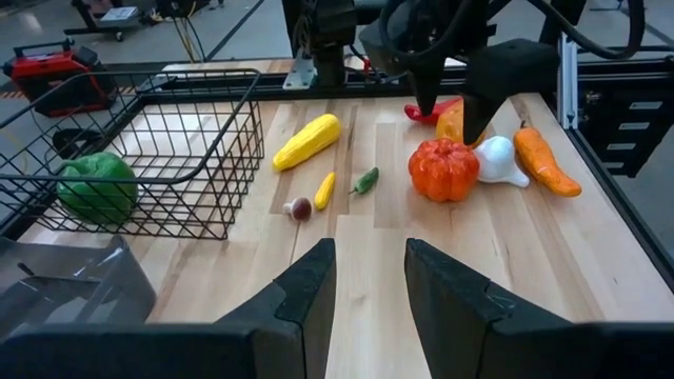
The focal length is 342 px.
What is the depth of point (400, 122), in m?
0.54
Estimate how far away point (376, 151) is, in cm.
49.6
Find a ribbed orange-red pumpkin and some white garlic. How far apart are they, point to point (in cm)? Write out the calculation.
Ribbed orange-red pumpkin: at (445, 170), depth: about 38.1 cm
White garlic: at (500, 162), depth: about 40.1 cm
Offset in the image plane: about 7.3 cm
Depth offset = 40.1 - 38.1 = 2.0 cm
Total distance = sqrt(offset in the image plane^2 + depth offset^2) = sqrt(7.3^2 + 2.0^2) = 7.6 cm
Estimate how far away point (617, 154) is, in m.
0.62
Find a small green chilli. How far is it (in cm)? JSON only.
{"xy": [366, 182], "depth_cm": 43.4}
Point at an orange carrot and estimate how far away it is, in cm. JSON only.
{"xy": [546, 162], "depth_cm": 40.5}
